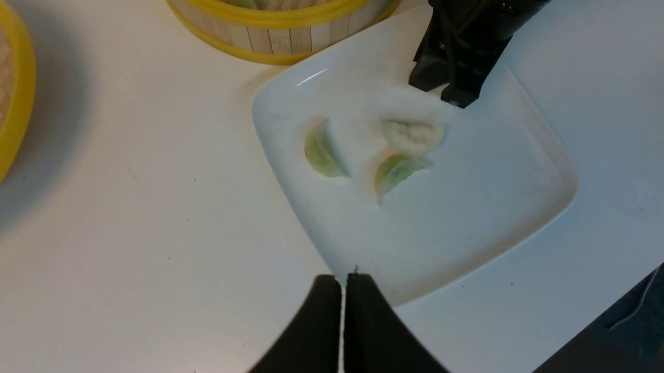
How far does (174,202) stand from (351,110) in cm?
18.0

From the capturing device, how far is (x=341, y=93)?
44.1 cm

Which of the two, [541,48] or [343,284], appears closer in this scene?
[343,284]

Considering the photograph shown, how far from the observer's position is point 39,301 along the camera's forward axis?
1.268 ft

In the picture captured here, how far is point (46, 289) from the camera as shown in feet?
1.277

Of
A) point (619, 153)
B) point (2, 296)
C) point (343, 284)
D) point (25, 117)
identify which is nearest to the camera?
point (343, 284)

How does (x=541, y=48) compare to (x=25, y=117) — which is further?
(x=541, y=48)

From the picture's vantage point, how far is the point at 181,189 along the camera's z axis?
0.415 m

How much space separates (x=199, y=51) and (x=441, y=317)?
331 mm

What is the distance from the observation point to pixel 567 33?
47.4cm

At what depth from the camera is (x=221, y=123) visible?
433mm

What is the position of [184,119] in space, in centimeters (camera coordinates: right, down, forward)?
(-13.8, -6.7, 43.2)

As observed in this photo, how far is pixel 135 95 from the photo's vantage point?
43.7 cm

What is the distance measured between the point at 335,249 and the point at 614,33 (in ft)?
1.181

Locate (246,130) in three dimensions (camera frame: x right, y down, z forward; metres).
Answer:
(-0.081, -0.057, 0.432)

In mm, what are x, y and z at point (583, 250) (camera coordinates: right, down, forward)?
(220, 52, 415)

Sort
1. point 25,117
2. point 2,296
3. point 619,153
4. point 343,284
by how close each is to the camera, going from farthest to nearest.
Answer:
point 619,153
point 2,296
point 25,117
point 343,284

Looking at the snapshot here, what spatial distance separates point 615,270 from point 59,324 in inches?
18.59

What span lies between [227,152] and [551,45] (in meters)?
0.335

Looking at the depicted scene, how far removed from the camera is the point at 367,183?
420 millimetres

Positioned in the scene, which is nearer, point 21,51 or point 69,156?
point 21,51

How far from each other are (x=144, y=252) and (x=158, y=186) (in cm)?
5.9

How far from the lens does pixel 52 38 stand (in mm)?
448
